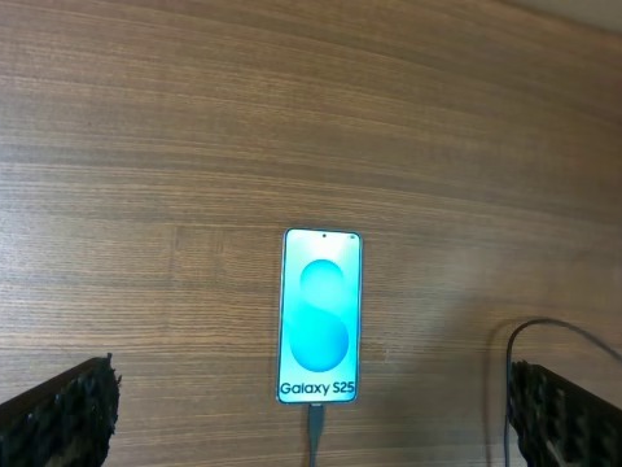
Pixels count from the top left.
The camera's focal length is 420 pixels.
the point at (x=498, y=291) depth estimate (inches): 16.5
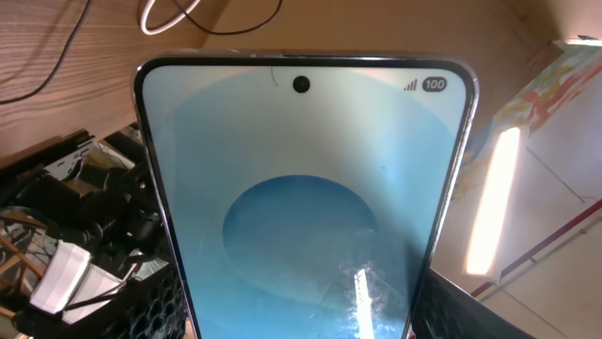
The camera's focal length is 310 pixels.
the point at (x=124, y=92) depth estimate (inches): 23.9
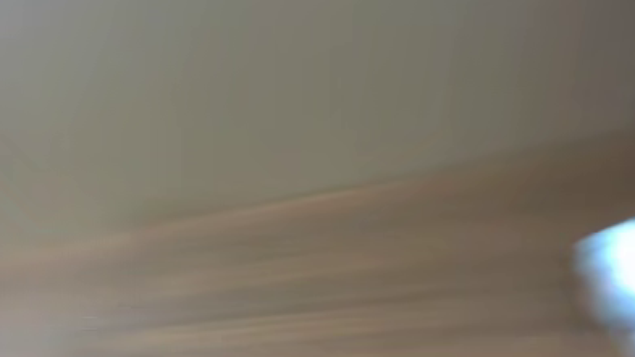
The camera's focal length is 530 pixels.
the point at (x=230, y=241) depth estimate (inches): 22.9
